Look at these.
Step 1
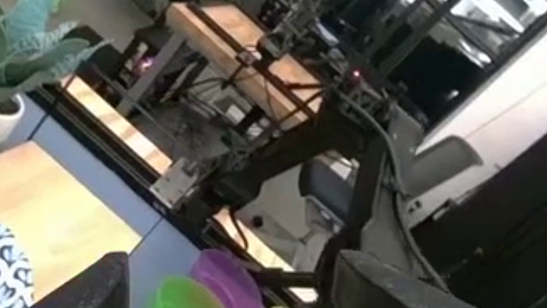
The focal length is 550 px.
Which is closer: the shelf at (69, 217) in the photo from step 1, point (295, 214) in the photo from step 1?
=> Between the shelf at (69, 217) in the photo from step 1 and point (295, 214) in the photo from step 1, the lens is nearest to the shelf at (69, 217) in the photo from step 1.
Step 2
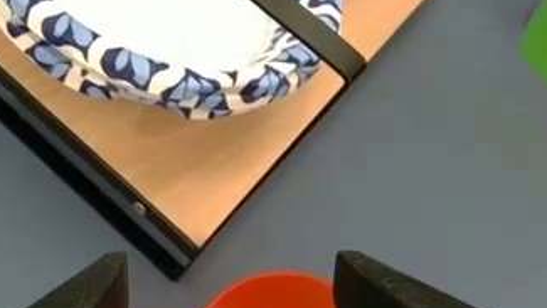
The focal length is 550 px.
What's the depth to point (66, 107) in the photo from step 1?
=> From where the picture was taken, point (66, 107) in the photo from step 1 is about 887 mm away.
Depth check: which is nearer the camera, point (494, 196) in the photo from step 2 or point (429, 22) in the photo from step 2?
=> Measured from the camera, the closer of point (494, 196) in the photo from step 2 and point (429, 22) in the photo from step 2 is point (494, 196) in the photo from step 2.
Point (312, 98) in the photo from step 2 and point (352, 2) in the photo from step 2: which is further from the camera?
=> Between point (312, 98) in the photo from step 2 and point (352, 2) in the photo from step 2, the greater distance from the camera belongs to point (352, 2) in the photo from step 2.
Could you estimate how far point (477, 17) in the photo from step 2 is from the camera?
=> The distance from the camera to point (477, 17) in the photo from step 2 is 568 mm.
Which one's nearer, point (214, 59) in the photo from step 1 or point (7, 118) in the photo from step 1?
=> In the depth comparison of point (214, 59) in the photo from step 1 and point (7, 118) in the photo from step 1, the closer one is point (7, 118) in the photo from step 1.
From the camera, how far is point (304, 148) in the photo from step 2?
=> From where the picture was taken, point (304, 148) in the photo from step 2 is about 386 mm away.
